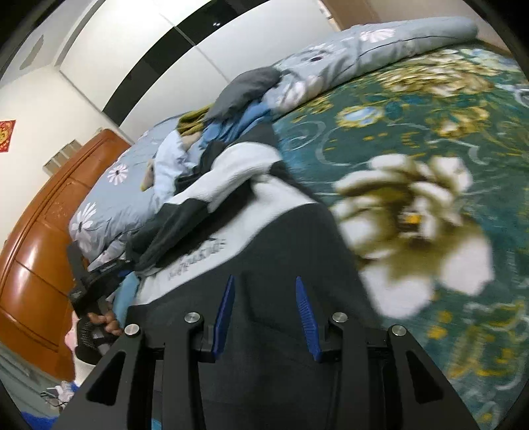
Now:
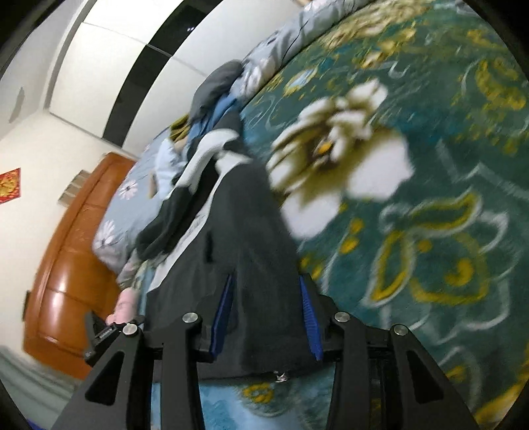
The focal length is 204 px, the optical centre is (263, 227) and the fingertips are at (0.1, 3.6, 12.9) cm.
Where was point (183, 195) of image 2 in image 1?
[199, 210]
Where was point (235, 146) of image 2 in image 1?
[283, 172]
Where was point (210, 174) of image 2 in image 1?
[240, 194]
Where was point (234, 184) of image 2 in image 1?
[298, 229]
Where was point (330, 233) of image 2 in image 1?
[420, 318]
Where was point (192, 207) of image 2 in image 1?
[207, 226]
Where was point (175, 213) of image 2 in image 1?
[181, 225]
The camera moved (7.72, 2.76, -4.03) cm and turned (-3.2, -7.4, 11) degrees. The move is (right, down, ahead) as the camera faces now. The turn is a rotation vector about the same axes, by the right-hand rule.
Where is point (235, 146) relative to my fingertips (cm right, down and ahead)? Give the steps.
Match in image 1: (283, 172)
Lens distortion: small
Without the rotation = (283, 172) rotated by (3.2, 7.4, -11) degrees = (298, 153)
Parallax in x = 298 − 235 = 63 px
Pixels from centre = 298 − 263 = 35 px
Depth = (focal length × move right − pixels from centre × move ahead) / parallax = (204 × 7.72 − 35 × (-4.03)) / 63 = (1574.88 − (-141.05)) / 63 = 1715.93 / 63 = 27.2 cm
Right of the camera ≈ -4.0 cm
Down from the camera ≈ -11.6 cm
From the fingertips = (right, down, depth) − fingertips = (-4.0, -11.6, 27.2) − (0.1, 3.6, 12.9) = (-4.1, -15.2, 14.3) cm
Between the fingers? no
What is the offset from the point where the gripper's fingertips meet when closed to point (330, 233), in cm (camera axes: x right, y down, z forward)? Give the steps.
Match in image 1: (420, 318)
Lens distortion: too large to triangulate
Estimated depth ≈ 11.7 cm
Right of the camera ≈ 4.0 cm
Down from the camera ≈ 0.4 cm
From the fingertips = (right, down, depth) − fingertips = (4.0, 0.4, 11.7) − (0.1, 3.6, 12.9) = (3.9, -3.2, -1.2) cm
Between the fingers? no
